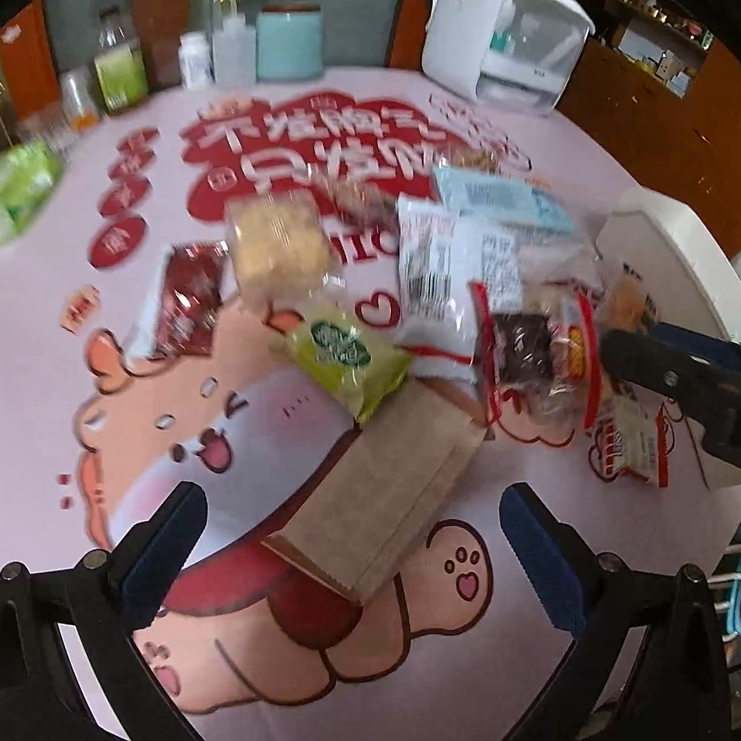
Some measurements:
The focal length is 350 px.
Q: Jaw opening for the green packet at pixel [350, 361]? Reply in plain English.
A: Looks like 39 mm.
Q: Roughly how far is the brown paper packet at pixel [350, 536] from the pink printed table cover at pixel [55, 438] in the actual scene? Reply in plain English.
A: Around 188 mm, point to point.
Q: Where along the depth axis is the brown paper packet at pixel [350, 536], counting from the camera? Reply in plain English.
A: I'd say 152 mm.
